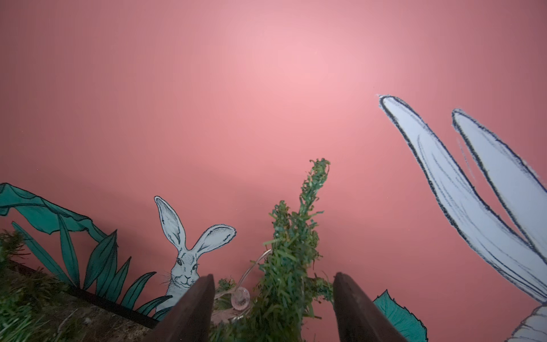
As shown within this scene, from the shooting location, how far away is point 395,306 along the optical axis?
1.150 feet

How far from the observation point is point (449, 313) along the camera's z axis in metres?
0.335

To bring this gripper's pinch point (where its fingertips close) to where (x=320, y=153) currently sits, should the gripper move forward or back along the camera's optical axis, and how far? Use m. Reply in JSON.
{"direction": "forward", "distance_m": 0.202}

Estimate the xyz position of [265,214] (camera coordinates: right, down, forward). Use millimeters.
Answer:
(-10, 64, 341)

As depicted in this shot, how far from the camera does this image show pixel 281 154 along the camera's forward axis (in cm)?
30.7

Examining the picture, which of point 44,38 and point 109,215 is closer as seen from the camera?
point 44,38

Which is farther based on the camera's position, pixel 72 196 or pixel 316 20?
pixel 72 196

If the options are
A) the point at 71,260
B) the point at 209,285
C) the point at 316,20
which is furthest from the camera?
the point at 71,260

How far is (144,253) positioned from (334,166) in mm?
419

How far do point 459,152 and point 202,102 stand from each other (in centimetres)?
38.0

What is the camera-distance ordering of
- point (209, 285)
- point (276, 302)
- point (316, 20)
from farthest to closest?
1. point (316, 20)
2. point (276, 302)
3. point (209, 285)

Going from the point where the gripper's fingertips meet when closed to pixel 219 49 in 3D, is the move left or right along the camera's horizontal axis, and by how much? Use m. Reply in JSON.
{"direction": "left", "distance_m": 0.075}

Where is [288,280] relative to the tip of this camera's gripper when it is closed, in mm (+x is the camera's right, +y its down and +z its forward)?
(10, 11, 25)

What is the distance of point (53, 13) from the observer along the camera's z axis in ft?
0.955

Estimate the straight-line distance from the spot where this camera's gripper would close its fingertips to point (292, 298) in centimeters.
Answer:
3.5

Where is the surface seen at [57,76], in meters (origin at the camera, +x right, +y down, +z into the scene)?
(-0.357, -0.155, 0.320)

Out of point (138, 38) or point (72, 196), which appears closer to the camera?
point (138, 38)

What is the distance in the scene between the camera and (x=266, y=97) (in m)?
0.285

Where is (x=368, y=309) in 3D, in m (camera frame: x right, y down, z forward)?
(0.035, 0.045, 0.069)

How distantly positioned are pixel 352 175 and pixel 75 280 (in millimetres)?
666

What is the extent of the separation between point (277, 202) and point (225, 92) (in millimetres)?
186

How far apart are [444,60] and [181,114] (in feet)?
1.224

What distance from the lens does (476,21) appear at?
226 millimetres

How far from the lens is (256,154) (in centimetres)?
31.3

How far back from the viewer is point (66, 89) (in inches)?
12.77

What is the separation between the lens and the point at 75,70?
31.3cm

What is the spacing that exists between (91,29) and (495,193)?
2.085 ft
